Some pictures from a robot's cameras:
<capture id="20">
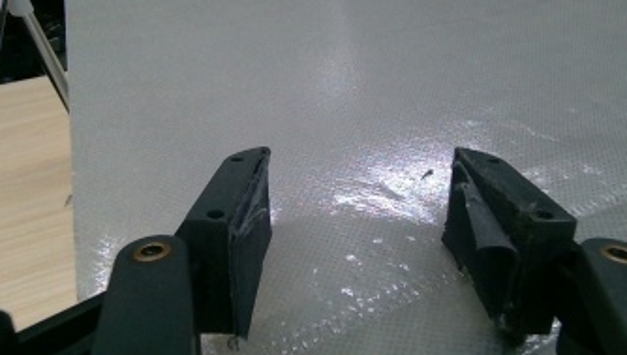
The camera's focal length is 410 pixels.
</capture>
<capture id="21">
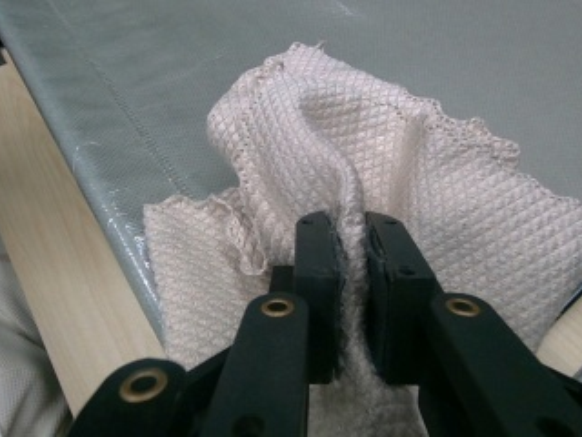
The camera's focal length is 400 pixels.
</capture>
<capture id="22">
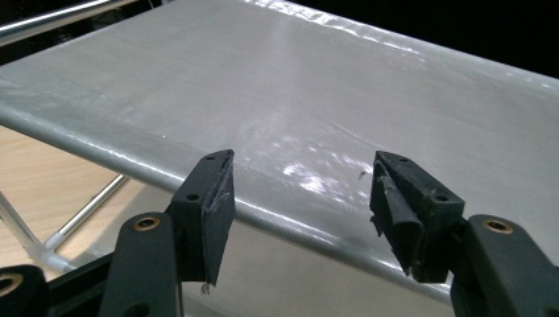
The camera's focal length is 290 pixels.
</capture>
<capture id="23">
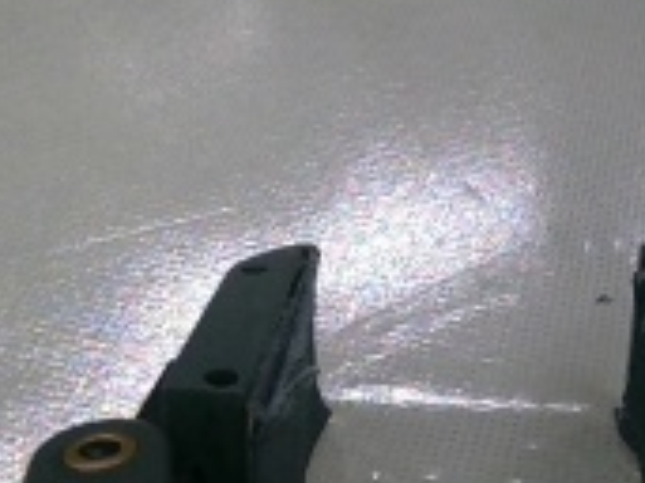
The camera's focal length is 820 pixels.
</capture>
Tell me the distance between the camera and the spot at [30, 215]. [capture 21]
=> 37.2 cm.
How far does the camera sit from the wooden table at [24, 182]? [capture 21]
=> 39.4 cm.
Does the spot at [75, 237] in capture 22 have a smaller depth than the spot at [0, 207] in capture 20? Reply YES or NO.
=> YES.
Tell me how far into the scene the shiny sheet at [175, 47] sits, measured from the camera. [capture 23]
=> 27.8 cm.
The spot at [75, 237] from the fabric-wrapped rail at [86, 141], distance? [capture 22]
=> 19.6 cm.
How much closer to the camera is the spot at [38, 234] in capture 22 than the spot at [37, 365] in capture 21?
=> 7.4 cm.
